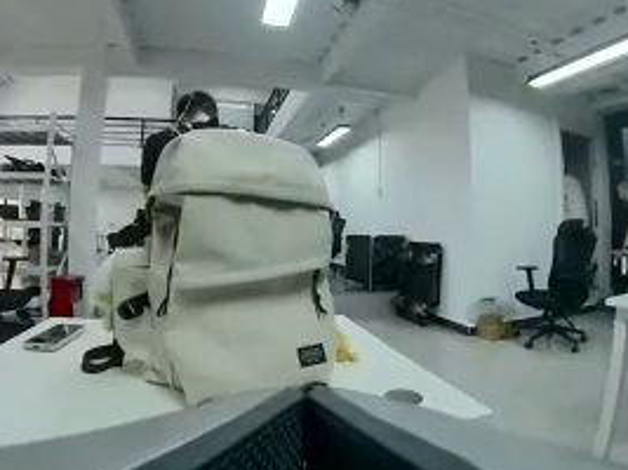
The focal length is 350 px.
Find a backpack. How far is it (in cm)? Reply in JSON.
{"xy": [236, 266], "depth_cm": 47.6}
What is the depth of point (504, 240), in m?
3.270
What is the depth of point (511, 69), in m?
3.471
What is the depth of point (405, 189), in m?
4.140
